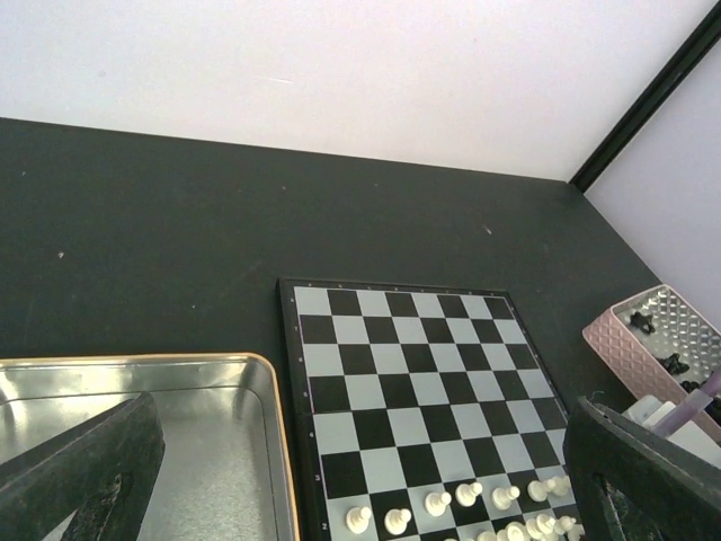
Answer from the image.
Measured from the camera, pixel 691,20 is 0.682m away.
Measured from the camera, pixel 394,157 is 0.711m away.
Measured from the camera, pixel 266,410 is 0.332m away.
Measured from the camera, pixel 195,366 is 0.322m away.
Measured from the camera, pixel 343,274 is 0.478m away.
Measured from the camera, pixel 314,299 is 0.422m away.
